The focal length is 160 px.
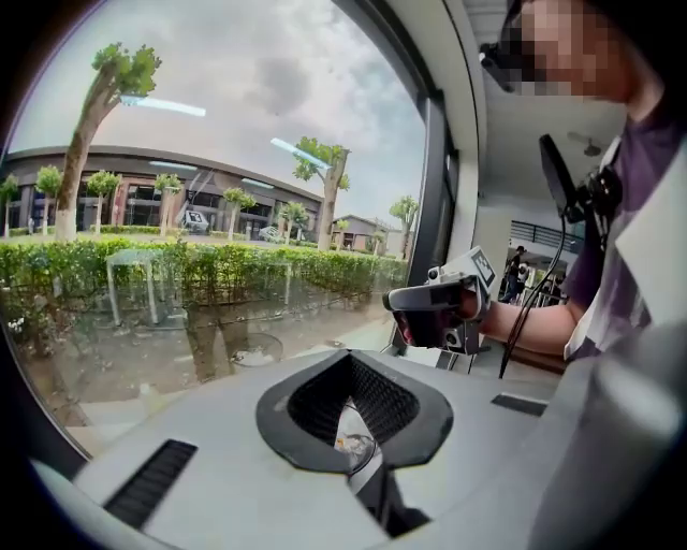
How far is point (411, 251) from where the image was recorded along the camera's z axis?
3.100ft

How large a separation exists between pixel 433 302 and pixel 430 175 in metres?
1.01

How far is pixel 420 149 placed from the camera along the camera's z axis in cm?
80.0

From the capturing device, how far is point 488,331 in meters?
0.21

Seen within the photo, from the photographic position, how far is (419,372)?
0.07 metres

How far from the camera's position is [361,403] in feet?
0.29

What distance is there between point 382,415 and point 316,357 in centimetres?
5.2

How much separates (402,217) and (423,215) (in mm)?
200

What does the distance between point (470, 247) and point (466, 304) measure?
1.62 meters

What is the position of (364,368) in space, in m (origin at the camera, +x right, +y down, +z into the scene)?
(0.011, 0.056, 0.087)

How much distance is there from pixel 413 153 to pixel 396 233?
500mm

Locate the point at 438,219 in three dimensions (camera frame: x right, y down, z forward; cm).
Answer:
(53.9, -31.9, 84.9)

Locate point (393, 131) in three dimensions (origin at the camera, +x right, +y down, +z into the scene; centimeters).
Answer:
(22.4, -68.3, 61.1)

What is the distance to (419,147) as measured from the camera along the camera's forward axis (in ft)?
2.59

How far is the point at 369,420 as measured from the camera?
0.08 metres

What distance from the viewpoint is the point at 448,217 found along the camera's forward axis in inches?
55.54

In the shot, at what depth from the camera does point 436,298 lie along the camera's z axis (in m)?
0.17
